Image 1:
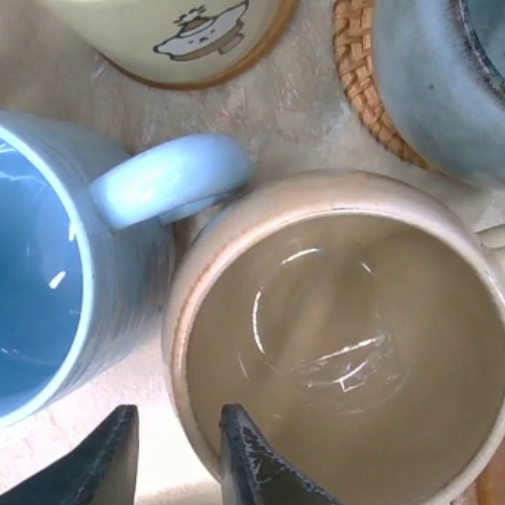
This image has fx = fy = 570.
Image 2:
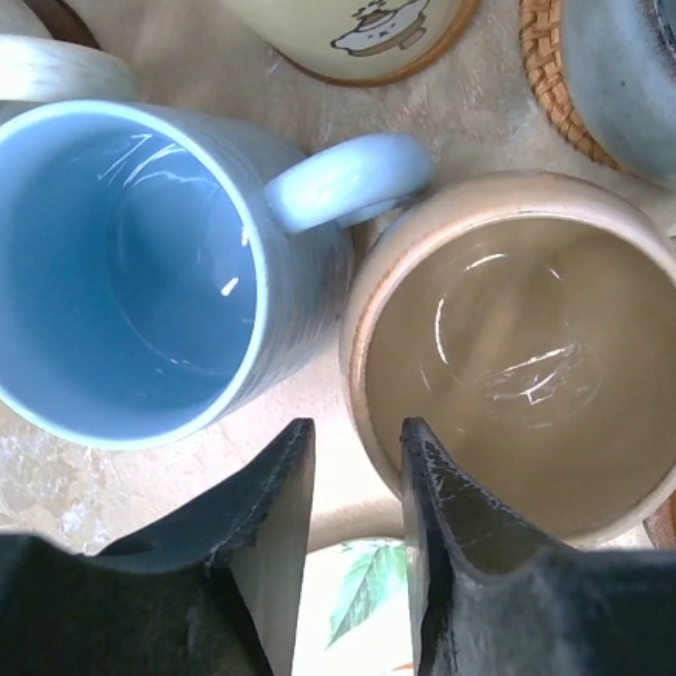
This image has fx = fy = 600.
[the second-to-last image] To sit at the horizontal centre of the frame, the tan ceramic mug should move left.
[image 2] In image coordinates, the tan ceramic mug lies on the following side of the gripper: right.
